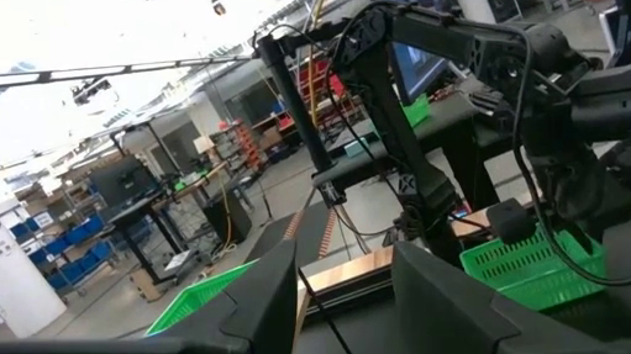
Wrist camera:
* **estimated depth of point x=468, y=310:** 0.07 m.
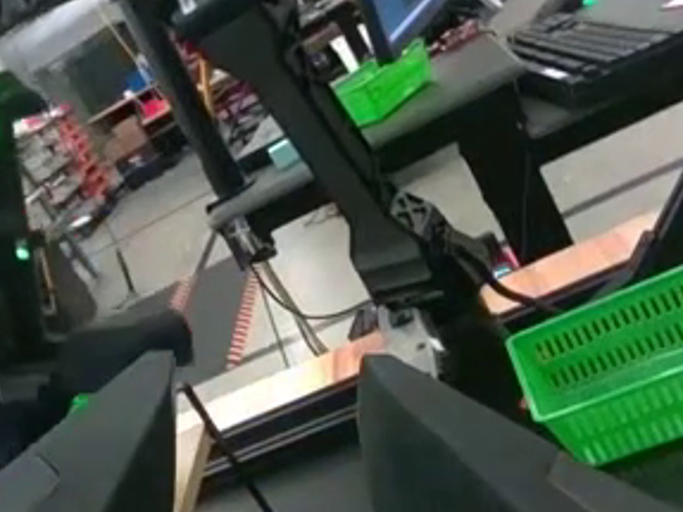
* **estimated depth of point x=505, y=360:** 0.70 m.
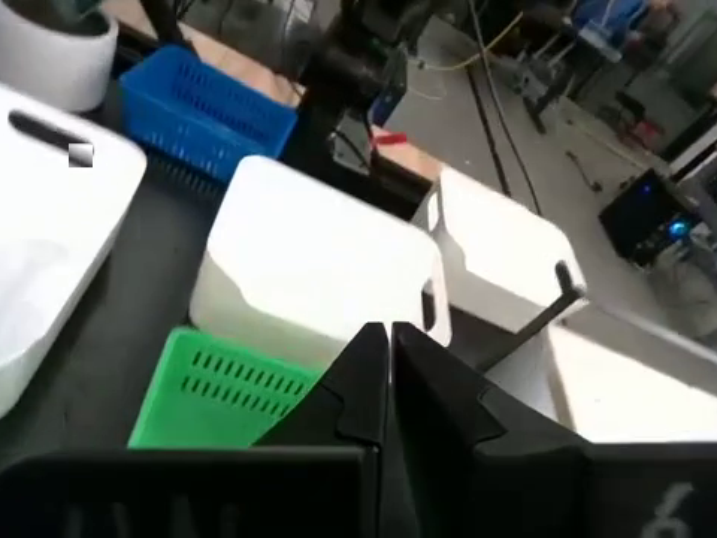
* **estimated depth of point x=227, y=274:** 0.31 m.
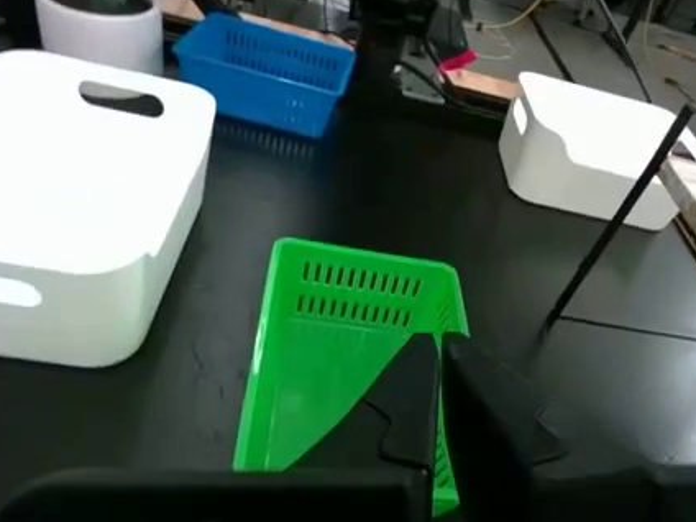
* **estimated depth of point x=81, y=238:** 0.37 m.
